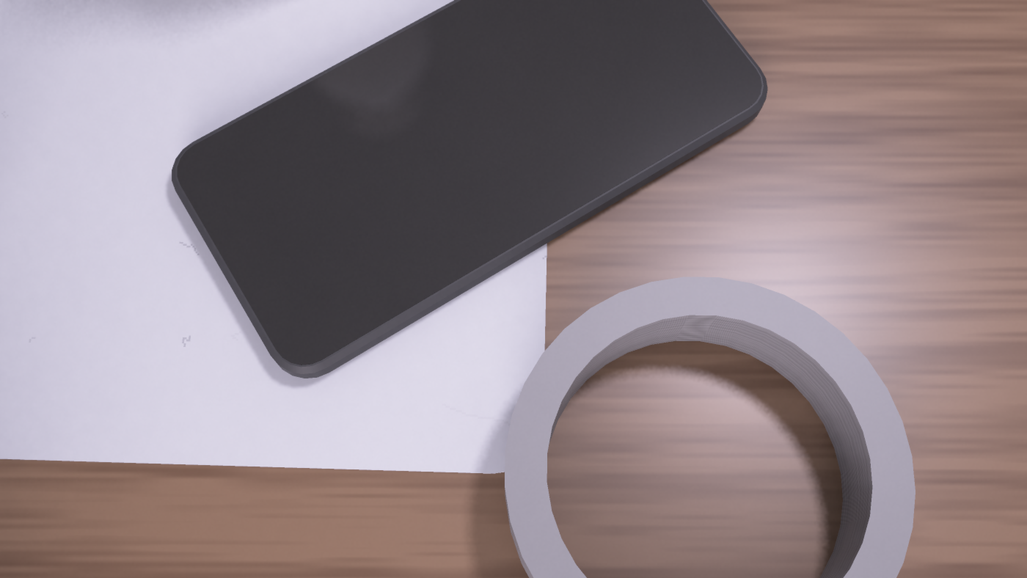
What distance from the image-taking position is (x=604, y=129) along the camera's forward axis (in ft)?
0.98

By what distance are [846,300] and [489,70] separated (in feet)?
0.38

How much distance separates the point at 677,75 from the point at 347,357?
0.393 feet

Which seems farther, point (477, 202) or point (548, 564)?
point (477, 202)

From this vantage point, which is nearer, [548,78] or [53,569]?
[53,569]

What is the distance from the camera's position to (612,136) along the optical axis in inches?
11.71

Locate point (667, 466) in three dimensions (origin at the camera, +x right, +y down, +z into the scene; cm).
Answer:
(4.0, 4.6, 27.8)

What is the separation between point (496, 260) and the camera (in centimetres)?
28.7

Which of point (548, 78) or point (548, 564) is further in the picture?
point (548, 78)

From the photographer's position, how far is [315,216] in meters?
0.29

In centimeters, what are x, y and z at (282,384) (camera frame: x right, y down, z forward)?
(-6.0, 2.5, 28.5)

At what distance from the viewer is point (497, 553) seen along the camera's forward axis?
27.2cm

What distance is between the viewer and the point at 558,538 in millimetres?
249

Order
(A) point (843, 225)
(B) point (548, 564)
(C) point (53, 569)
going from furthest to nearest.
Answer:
(A) point (843, 225) > (C) point (53, 569) > (B) point (548, 564)

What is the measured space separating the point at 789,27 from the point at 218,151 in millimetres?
168

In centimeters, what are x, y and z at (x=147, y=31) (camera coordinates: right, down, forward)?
(-10.7, -7.5, 31.7)

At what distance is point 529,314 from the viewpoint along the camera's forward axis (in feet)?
0.95

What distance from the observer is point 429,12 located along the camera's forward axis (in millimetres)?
319

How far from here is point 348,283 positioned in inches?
11.20

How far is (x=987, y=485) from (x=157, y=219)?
23.1cm

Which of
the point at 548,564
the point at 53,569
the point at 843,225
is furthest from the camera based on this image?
the point at 843,225

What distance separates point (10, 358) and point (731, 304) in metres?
0.19

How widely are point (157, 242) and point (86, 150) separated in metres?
0.04
